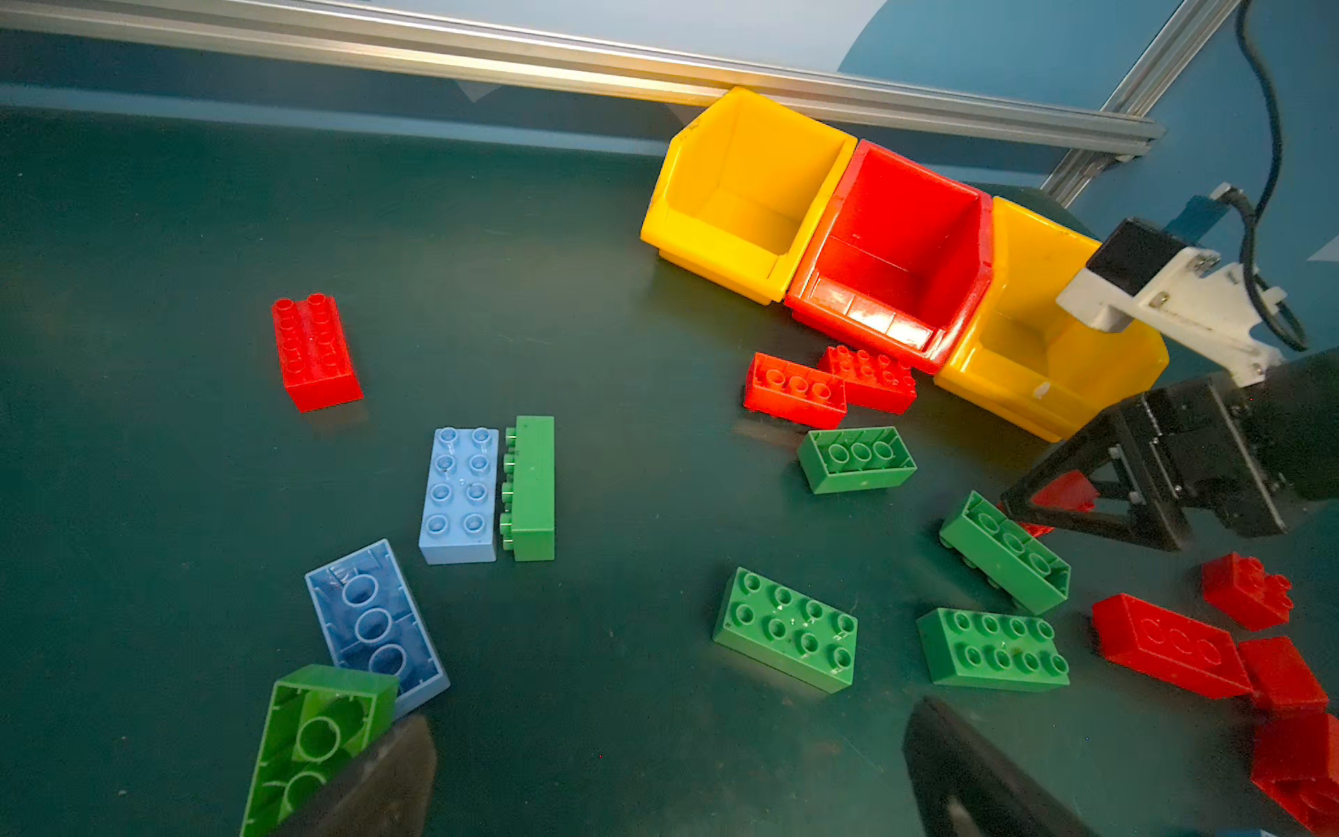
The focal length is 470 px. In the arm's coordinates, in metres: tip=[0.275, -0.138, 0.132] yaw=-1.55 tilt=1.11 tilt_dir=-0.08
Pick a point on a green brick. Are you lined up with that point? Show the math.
Green brick: pixel (778, 626)
Going straight down, the gripper lands at: (595, 786)
Offset right in the image ~ 0.080 m
Offset up in the image ~ 0.057 m
Image right, in the arm's axes = (cos(yaw), sin(yaw)) = (cos(-1.55), sin(-1.55)) = (0.021, -1.000)
Image up, in the arm's axes = (-sin(yaw), cos(yaw)) = (1.000, 0.021)
Move = offset right * image right + offset up * image up = 0.080 * (0.021, -1.000) + 0.057 * (1.000, 0.021) = (0.059, -0.079) m
New position = tip + move = (0.275, -0.138) + (0.059, -0.079) = (0.334, -0.217) m
Distance to move = sqrt(0.059**2 + (-0.079)**2) = 0.099 m
Lined up (within 0.02 m)? 0.099 >= 0.02, so no
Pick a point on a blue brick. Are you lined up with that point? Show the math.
Blue brick: pixel (369, 617)
Going straight down, the gripper lands at: (595, 786)
Offset right in the image ~ -0.096 m
Offset up in the image ~ 0.052 m
Image right, in the arm's axes = (cos(yaw), sin(yaw)) = (cos(-1.55), sin(-1.55)) = (0.021, -1.000)
Image up, in the arm's axes = (-sin(yaw), cos(yaw)) = (1.000, 0.021)
Move = offset right * image right + offset up * image up = -0.096 * (0.021, -1.000) + 0.052 * (1.000, 0.021) = (0.050, 0.097) m
New position = tip + move = (0.275, -0.138) + (0.050, 0.097) = (0.325, -0.041) m
Distance to move = sqrt(0.050**2 + 0.097**2) = 0.109 m
Lined up (within 0.02 m)? 0.109 >= 0.02, so no
